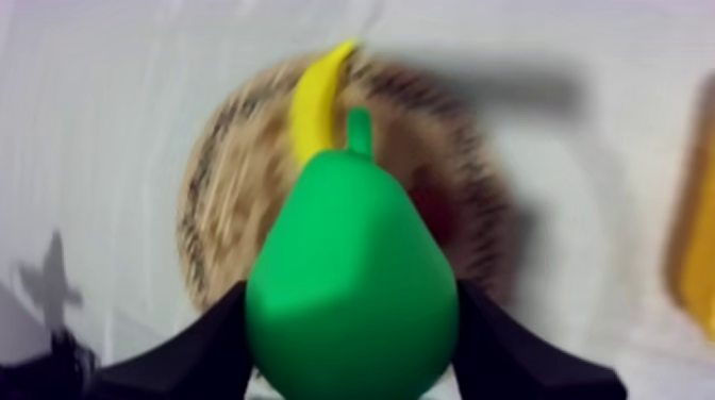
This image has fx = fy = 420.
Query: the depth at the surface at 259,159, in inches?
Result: approximately 14.2 in
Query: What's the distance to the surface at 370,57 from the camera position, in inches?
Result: approximately 12.5 in
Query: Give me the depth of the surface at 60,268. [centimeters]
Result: approximately 46.3 cm
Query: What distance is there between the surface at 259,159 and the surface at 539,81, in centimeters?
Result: approximately 24.8 cm
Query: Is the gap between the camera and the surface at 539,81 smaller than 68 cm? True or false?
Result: true
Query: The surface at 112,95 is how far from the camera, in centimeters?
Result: approximately 41.5 cm
